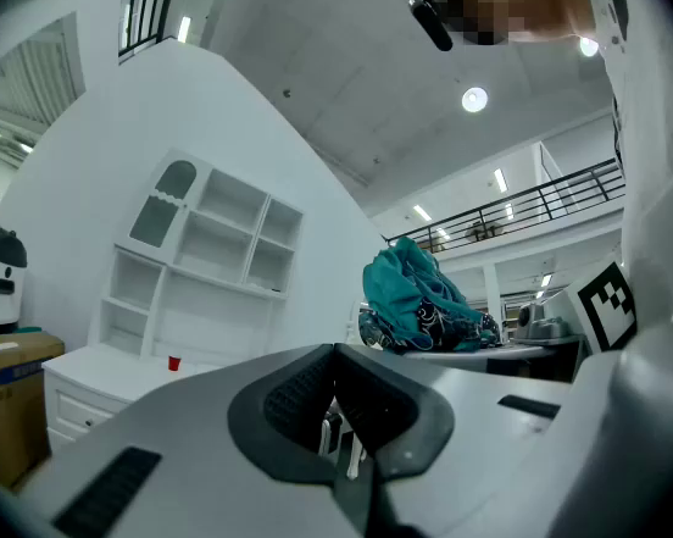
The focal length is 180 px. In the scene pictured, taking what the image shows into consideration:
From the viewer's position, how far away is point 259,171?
1541 mm

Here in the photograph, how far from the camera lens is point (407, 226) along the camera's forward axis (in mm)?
5371

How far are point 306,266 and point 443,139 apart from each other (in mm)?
4586

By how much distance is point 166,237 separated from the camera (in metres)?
0.837

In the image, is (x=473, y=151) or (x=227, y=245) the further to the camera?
(x=473, y=151)

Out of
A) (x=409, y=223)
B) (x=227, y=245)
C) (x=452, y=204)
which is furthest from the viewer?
(x=409, y=223)

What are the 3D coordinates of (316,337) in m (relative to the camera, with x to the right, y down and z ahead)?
(-0.190, 0.658, 1.708)

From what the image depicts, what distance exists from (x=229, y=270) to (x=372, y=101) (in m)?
4.399

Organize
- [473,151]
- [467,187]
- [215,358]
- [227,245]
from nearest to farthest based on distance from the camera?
[215,358] → [227,245] → [473,151] → [467,187]

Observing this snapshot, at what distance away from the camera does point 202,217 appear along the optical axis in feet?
3.391

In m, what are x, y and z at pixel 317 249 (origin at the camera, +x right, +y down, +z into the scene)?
(-0.198, -0.204, 1.898)

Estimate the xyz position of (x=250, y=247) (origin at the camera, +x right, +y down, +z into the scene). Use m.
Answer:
(-0.591, -0.146, 1.182)

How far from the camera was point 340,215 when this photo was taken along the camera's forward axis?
7.384 ft

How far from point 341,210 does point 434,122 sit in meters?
3.613

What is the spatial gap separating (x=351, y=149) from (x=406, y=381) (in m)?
5.331

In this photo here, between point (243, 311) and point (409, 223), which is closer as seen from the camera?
point (243, 311)

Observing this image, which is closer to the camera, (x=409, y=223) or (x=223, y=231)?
(x=223, y=231)

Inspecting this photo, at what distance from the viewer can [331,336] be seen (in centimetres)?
182.3

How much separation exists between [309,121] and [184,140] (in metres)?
3.644

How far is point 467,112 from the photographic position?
2.795m

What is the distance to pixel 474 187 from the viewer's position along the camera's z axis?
150.99 inches

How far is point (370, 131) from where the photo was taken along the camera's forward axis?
3.788 meters

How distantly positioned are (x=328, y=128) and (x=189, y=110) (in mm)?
3601
